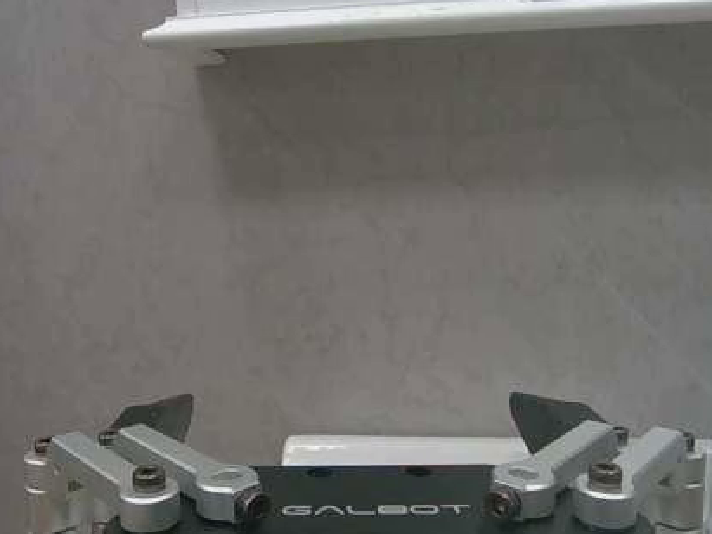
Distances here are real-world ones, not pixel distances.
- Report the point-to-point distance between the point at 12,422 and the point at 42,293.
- Approximately 5.9 inches.
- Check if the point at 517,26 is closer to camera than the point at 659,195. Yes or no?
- Yes.
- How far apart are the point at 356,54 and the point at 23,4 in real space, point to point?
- Approximately 13.1 inches.
